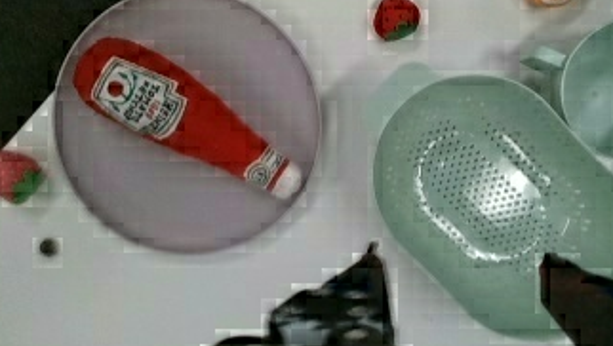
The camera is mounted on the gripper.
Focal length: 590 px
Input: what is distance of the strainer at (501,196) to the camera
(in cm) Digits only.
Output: 53.0
